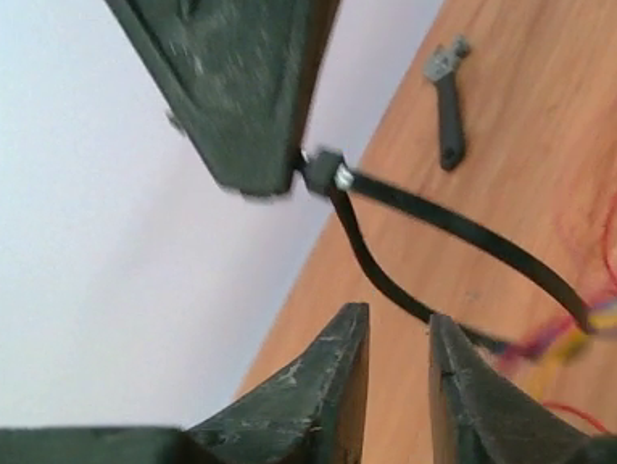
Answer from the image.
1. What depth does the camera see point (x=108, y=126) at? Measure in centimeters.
About 56.8cm
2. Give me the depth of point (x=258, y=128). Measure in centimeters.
About 11.8cm
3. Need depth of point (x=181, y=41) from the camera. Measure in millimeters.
About 121mm
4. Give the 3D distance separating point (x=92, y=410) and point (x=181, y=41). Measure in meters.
About 0.493m
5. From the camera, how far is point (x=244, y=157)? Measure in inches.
About 4.6in
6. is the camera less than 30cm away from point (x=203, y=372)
No
